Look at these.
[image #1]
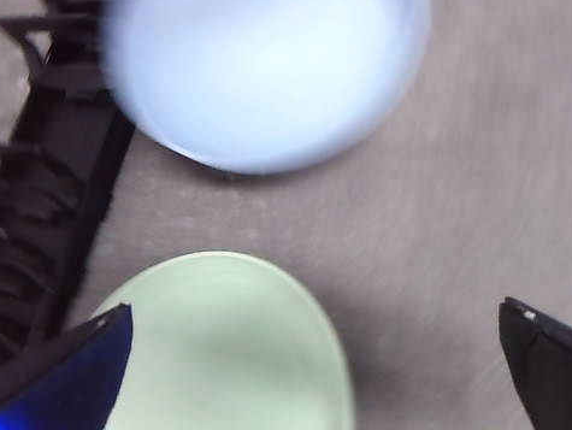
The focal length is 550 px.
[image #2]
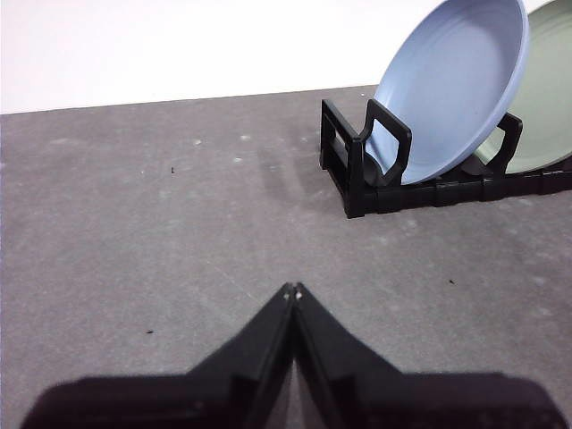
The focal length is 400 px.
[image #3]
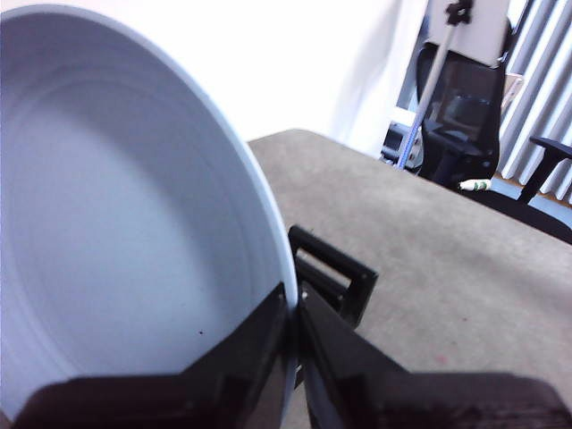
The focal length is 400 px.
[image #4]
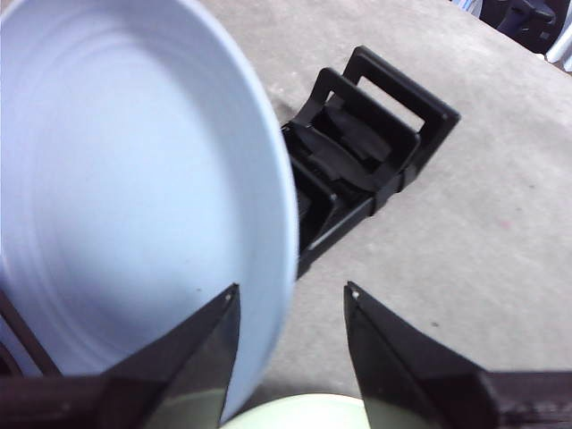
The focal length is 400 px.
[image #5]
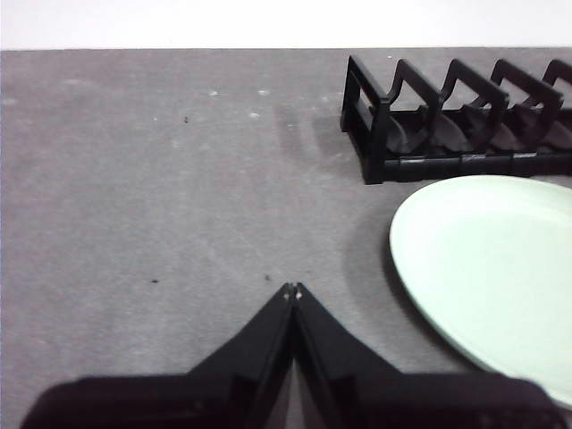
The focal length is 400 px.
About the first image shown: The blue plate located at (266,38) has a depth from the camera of forty-four centimetres.
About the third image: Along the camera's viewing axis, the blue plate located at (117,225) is sixteen centimetres out.
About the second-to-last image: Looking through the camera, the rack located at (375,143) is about thirty-seven centimetres away.
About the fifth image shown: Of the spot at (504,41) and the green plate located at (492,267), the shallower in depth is the green plate located at (492,267).
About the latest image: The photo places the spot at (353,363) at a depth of eight centimetres.
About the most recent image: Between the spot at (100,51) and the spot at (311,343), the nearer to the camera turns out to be the spot at (311,343).
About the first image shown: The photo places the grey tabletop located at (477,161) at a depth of thirty-five centimetres.
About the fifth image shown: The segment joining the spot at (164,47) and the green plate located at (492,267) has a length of sixty centimetres.
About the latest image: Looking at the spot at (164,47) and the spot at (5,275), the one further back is the spot at (164,47).
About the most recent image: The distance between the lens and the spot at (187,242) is twenty-nine centimetres.
